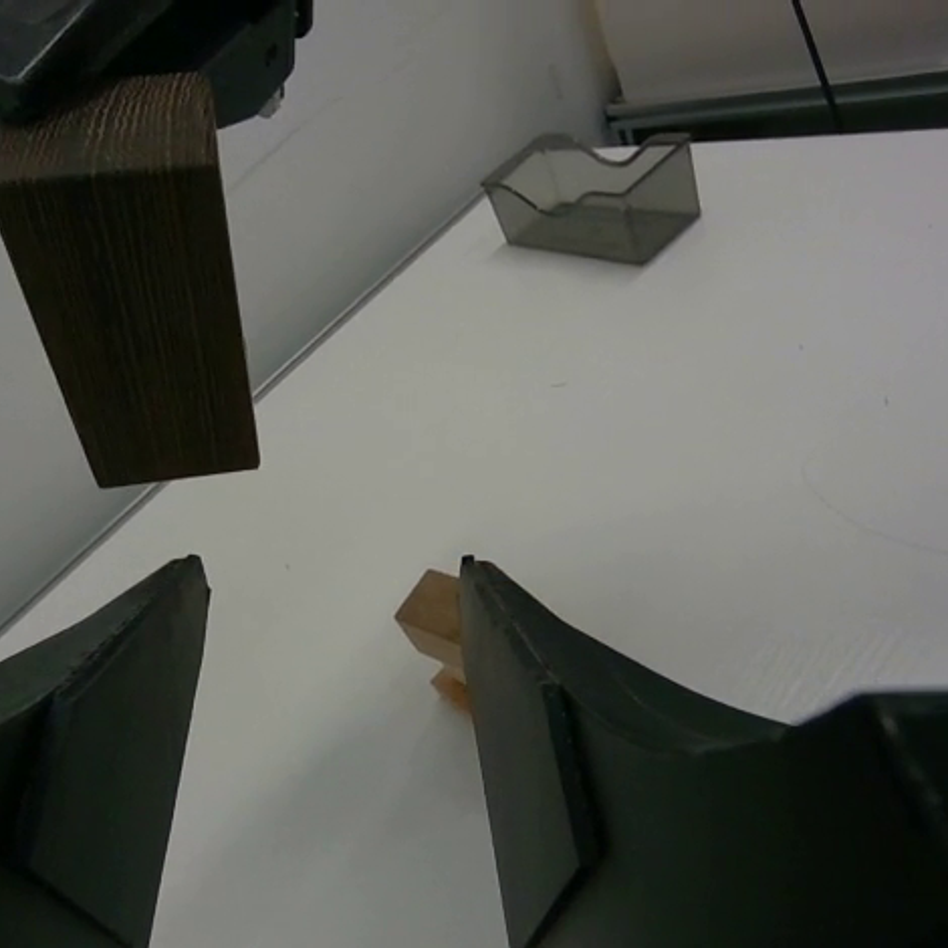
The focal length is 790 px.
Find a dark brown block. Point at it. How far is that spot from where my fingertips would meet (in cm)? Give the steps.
Where the fingertips would meet: at (326, 583), depth ≈ 14.9 cm
Dark brown block: at (105, 196), depth ≈ 10.2 cm
Forward = object depth - fingertip depth = 10.2 - 14.9 = -4.7 cm
Right of the fingertips ≈ -2.7 cm
Down from the fingertips ≈ -5.6 cm
Straight-line distance = √(forward² + right² + down²) = √((-4.7)² + (-2.7)² + (-5.6)²) = 7.8 cm
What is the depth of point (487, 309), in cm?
65.6
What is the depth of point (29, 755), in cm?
7.5
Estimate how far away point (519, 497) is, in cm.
48.0
